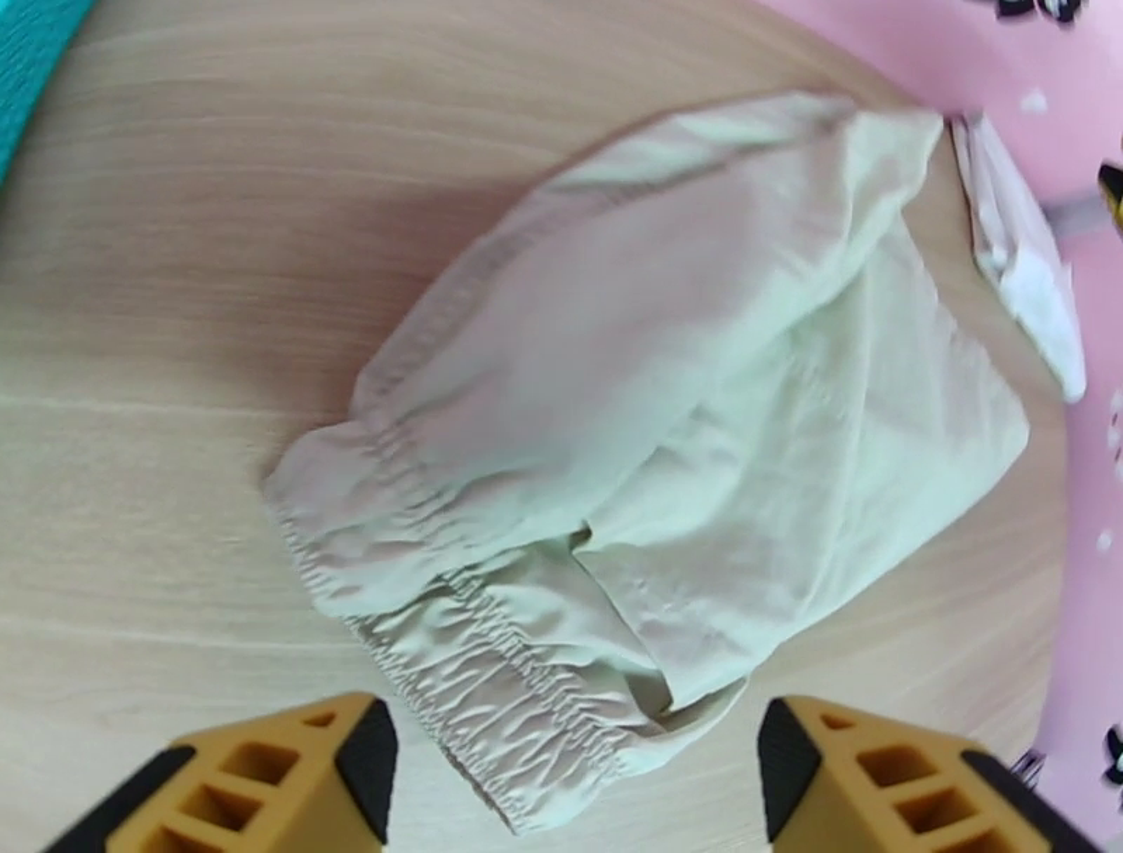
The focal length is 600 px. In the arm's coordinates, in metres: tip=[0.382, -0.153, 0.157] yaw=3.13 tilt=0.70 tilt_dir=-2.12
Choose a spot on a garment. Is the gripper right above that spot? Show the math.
Garment: pixel (661, 422)
Going straight down, the gripper lands at: (454, 623)
Error right in the picture ≈ 0.067 m
Error up in the picture ≈ 0.065 m
Picture right, in the arm's axes = (cos(yaw), sin(yaw)) = (cos(3.13), sin(3.13)) = (-1.000, 0.012)
Picture up, in the arm's axes = (-sin(yaw), cos(yaw)) = (-0.012, -1.000)
Move = error right × picture right + error up × picture up = 0.067 × (-1.000, 0.012) + 0.065 × (-0.012, -1.000) = (-0.068, -0.064) m
New position = tip + move = (0.382, -0.153) + (-0.068, -0.064) = (0.314, -0.217) m
Distance to move = √((-0.068)² + (-0.064)²) = 0.093 m
Lined up (within 0.02 m)? 0.093 ≥ 0.02, so no
